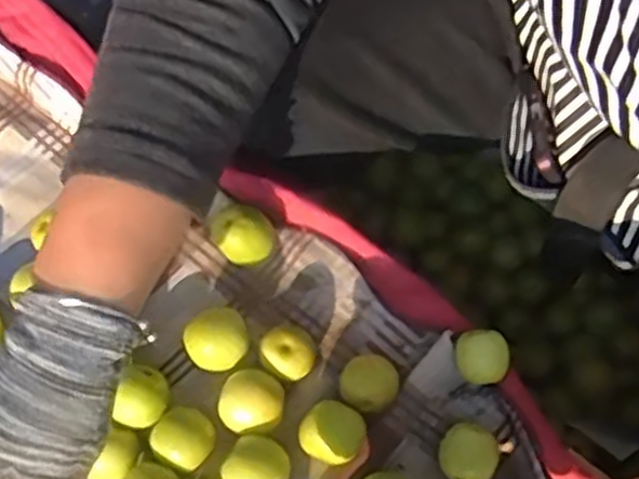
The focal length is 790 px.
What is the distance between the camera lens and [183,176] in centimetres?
33.0

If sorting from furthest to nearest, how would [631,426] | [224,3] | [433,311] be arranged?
[631,426] > [433,311] > [224,3]

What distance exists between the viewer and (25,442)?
0.297 m

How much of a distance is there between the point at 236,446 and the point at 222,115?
17.2cm

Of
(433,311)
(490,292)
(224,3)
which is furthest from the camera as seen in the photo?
(490,292)

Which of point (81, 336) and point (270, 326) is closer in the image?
point (81, 336)

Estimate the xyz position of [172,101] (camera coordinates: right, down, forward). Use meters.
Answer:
(-0.062, -0.058, 0.335)

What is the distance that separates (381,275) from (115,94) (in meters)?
0.200

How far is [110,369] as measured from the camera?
314 mm

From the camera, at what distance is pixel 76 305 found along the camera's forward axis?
12.18 inches

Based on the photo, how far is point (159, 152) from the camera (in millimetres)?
326

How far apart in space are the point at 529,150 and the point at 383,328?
0.154 m

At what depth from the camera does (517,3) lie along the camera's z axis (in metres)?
0.460

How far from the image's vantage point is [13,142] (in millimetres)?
506

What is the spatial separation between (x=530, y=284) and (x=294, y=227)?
24.6cm

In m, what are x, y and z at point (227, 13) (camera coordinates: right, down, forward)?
(-0.039, -0.096, 0.338)

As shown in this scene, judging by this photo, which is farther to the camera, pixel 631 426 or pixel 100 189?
pixel 631 426

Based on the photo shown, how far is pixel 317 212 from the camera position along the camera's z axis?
0.473 meters

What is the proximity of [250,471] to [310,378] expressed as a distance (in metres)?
0.062

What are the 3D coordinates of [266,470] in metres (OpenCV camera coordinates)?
(-0.027, 0.119, 0.404)

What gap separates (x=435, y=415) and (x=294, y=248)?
0.128 metres

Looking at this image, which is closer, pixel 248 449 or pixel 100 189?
pixel 100 189

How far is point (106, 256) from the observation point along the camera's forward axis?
31.1 centimetres
